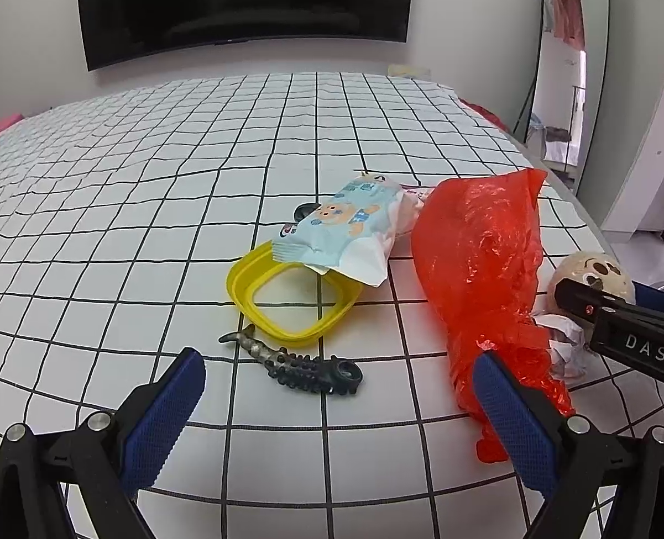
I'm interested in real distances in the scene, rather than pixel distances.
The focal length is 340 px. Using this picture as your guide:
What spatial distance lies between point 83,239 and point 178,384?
23.9 cm

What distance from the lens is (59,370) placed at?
0.156 metres

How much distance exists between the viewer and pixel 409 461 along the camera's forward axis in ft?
0.459

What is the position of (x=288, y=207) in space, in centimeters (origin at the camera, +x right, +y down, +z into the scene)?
(-3.6, -5.1, 27.3)

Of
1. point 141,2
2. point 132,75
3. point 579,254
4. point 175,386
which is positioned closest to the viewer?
point 175,386

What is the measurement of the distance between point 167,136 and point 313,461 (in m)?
0.409

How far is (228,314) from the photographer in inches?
7.77

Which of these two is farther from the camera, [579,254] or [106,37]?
[106,37]

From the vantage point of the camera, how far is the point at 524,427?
0.235ft

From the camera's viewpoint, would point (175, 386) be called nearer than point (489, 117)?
Yes

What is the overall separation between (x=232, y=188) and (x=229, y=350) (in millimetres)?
166

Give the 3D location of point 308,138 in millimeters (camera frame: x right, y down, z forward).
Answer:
(-27, -148, 364)

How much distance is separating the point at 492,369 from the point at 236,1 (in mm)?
1428

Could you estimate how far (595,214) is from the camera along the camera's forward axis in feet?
4.494

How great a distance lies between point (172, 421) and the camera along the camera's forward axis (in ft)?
0.266

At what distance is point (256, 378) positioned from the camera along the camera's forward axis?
0.170 meters

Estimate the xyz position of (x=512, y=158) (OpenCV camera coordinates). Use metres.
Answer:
(0.225, -0.138, 0.364)

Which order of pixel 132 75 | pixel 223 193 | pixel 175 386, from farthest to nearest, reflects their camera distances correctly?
pixel 132 75 → pixel 223 193 → pixel 175 386

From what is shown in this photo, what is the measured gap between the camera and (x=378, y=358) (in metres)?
0.181

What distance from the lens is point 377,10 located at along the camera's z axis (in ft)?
3.354

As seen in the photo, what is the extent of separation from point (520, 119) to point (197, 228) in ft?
5.337

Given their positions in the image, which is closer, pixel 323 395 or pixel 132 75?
pixel 323 395

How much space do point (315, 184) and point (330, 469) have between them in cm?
23.3
